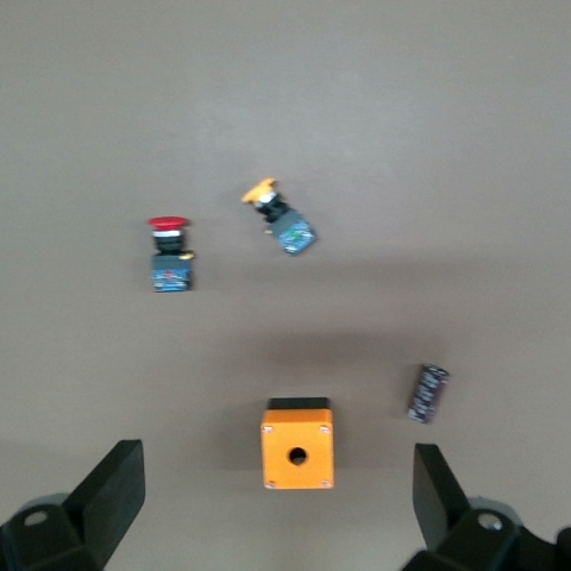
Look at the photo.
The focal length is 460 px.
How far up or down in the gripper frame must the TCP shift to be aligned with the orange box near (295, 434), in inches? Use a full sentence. In the gripper's frame, the vertical correction needed to align with the orange box near (295, 434) is 5.2 in down.
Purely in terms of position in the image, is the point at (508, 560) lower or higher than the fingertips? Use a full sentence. In the image, the point at (508, 560) appears lower than the fingertips.
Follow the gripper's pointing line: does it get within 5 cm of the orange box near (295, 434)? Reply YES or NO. NO
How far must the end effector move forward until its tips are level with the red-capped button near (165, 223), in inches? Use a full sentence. In the gripper's forward direction, the gap from the tips to the red-capped button near (165, 223) measures 12.8 in.
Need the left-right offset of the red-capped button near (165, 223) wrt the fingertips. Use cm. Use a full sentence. Lining my fingers up with the red-capped button near (165, 223) takes a sideways move of 13.9 cm to the left.
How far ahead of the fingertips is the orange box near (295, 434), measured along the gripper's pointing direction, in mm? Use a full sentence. The fingertips would draw level with the orange box near (295, 434) after a forward move of 309 mm.
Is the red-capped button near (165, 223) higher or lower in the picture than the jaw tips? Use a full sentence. The red-capped button near (165, 223) is higher in the picture.
